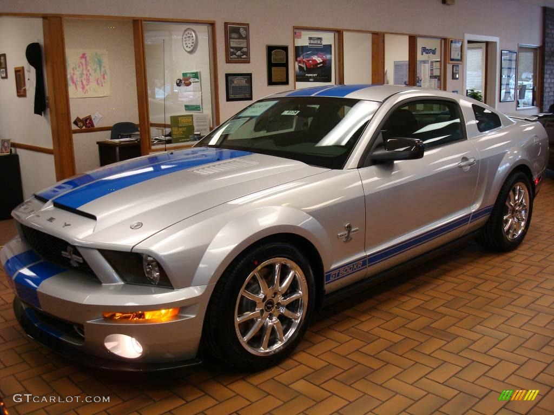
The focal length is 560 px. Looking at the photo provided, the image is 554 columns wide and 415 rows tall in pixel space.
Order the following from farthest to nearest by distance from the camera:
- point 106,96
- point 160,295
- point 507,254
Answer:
1. point 106,96
2. point 507,254
3. point 160,295

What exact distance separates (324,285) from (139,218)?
109 centimetres

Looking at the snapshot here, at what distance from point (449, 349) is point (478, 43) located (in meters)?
12.0

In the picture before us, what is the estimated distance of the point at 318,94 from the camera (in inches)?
151

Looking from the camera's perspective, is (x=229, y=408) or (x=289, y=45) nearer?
(x=229, y=408)

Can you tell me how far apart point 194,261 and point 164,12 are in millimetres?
5061

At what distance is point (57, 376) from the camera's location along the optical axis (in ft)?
9.39

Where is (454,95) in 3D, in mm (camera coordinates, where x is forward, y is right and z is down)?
(4309, 1354, -858)

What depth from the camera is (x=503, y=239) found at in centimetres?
463

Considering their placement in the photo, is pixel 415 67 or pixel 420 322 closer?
pixel 420 322

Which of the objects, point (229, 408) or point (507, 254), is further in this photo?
point (507, 254)

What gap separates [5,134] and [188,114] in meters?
2.70

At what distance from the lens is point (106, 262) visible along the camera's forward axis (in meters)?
2.46

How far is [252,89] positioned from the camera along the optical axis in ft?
25.4

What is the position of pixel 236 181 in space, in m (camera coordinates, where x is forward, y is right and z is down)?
(2.94, -0.21, -0.14)

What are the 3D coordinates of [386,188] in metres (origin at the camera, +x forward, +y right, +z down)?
(3.32, 0.64, -0.11)

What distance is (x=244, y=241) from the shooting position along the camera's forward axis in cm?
259

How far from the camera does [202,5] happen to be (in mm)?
7055

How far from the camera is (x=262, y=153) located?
137 inches

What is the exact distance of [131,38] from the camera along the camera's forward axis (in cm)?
989

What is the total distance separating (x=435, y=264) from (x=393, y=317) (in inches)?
47.3

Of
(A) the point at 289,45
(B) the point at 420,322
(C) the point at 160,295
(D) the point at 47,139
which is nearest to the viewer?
(C) the point at 160,295

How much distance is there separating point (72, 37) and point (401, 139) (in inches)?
298
